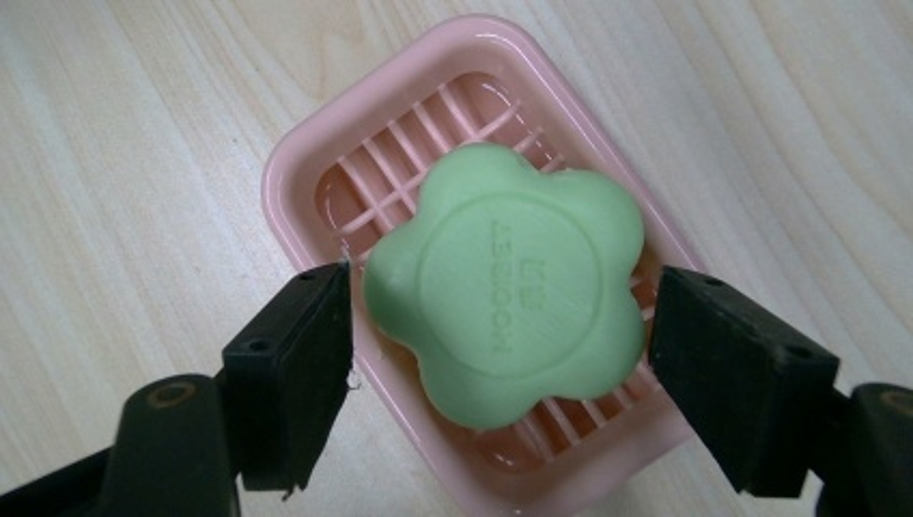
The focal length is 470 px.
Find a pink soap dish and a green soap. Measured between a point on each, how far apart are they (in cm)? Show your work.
Pink soap dish: pixel (474, 87), depth ≈ 13.0 cm
Green soap: pixel (498, 294), depth ≈ 9.8 cm
Gap in the image plane ≈ 5.5 cm
Depth gap = 13.0 - 9.8 = 3.2 cm
Total distance = sqrt(gap in the image plane^2 + depth gap^2) = sqrt(5.5^2 + 3.2^2) = 6.4 cm
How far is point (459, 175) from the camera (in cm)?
10.1
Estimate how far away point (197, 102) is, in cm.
16.2
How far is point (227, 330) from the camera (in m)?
0.16
